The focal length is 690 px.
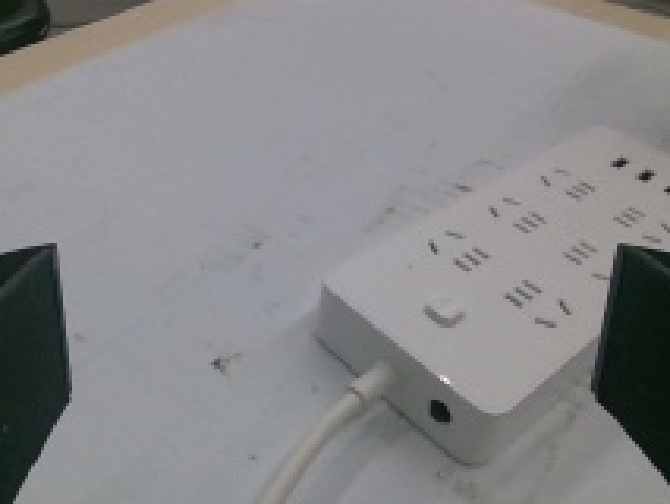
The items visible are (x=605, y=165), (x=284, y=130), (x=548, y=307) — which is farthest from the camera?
(x=284, y=130)

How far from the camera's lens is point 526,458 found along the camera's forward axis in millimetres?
250

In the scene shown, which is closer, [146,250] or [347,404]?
[347,404]

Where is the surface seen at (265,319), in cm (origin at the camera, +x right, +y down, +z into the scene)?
(-3.0, 2.9, 28.7)

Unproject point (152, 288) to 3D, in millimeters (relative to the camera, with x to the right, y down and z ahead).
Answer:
(-80, 16, 293)

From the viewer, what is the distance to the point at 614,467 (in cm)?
25.2

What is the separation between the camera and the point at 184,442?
23.5 cm

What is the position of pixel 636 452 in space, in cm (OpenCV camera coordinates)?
(11.0, 7.3, 25.8)

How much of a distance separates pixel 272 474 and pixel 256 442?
14 mm

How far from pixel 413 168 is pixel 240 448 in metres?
0.208

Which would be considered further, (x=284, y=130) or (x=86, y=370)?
(x=284, y=130)

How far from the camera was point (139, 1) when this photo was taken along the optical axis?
7.512 feet

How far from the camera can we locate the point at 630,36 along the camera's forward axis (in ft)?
1.938

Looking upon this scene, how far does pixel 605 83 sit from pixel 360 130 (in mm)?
206

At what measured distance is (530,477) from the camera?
0.244 m

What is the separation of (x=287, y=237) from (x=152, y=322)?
0.083 m

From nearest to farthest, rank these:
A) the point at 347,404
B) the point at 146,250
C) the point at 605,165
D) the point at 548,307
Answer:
1. the point at 347,404
2. the point at 548,307
3. the point at 146,250
4. the point at 605,165

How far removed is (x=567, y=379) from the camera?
0.262 m

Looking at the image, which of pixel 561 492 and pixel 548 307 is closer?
pixel 561 492

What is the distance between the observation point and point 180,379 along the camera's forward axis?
0.256 metres

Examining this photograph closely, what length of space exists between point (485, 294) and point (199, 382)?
11.5 centimetres

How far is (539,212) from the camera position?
319mm

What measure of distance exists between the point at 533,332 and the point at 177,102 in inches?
10.42
